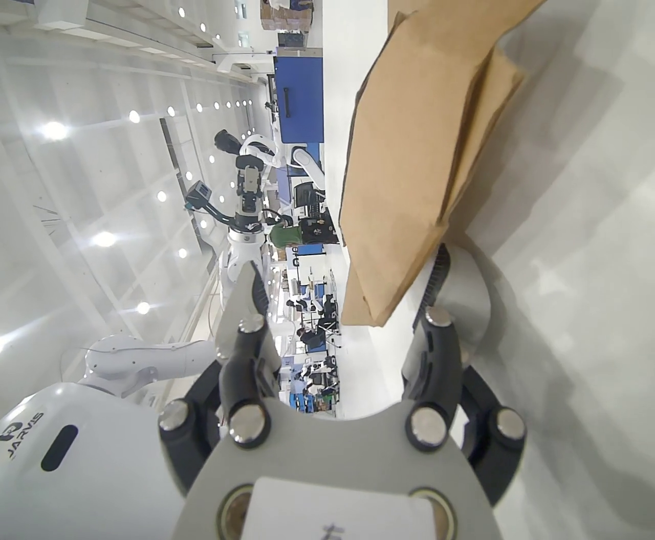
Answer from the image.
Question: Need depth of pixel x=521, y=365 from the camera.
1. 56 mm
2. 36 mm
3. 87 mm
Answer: 3

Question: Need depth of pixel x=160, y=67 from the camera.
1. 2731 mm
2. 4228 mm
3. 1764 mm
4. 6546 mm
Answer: 2

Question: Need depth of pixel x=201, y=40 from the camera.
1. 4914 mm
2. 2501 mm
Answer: 1

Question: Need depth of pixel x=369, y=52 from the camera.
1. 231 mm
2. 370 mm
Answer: 1

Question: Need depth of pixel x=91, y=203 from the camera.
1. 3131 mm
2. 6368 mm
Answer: 1

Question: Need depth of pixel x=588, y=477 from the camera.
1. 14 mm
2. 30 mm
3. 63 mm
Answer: 3

